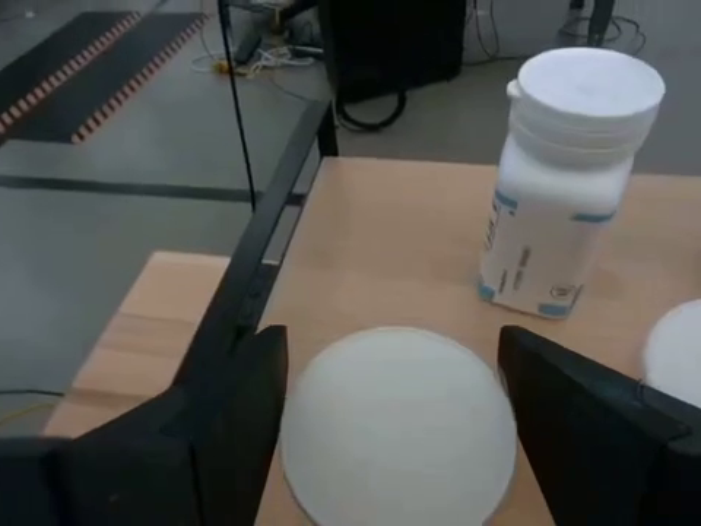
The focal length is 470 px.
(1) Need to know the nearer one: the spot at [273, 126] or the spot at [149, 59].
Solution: From the camera's viewpoint, the closer of the spot at [273, 126] and the spot at [149, 59] is the spot at [273, 126].
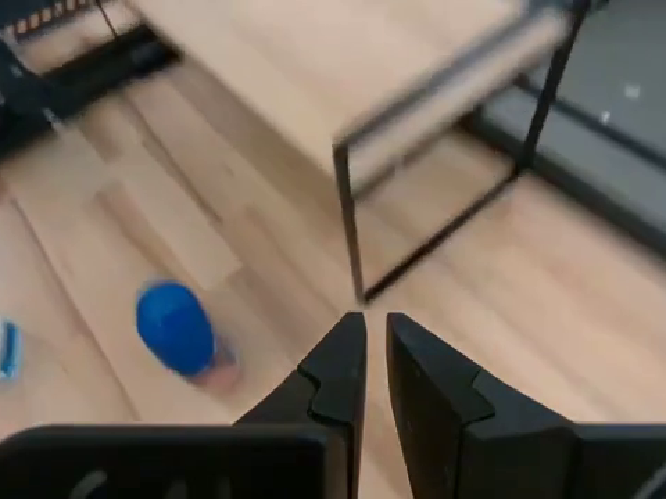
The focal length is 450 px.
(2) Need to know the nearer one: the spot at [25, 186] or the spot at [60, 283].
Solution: From the camera's viewpoint, the closer of the spot at [25, 186] and the spot at [60, 283] is the spot at [60, 283].
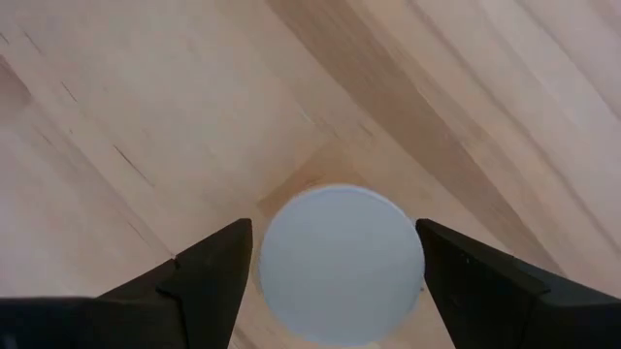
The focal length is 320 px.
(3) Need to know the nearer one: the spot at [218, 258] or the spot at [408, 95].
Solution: From the camera's viewpoint, the closer of the spot at [218, 258] and the spot at [408, 95] is the spot at [218, 258].
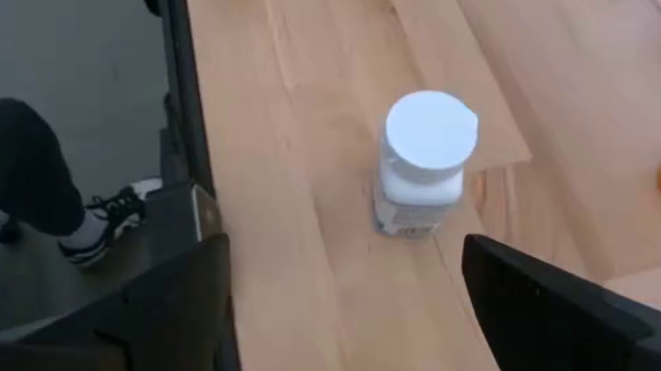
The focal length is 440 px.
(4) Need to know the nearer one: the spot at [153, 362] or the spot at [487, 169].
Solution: From the camera's viewpoint, the closer of the spot at [153, 362] and the spot at [487, 169] is the spot at [153, 362].
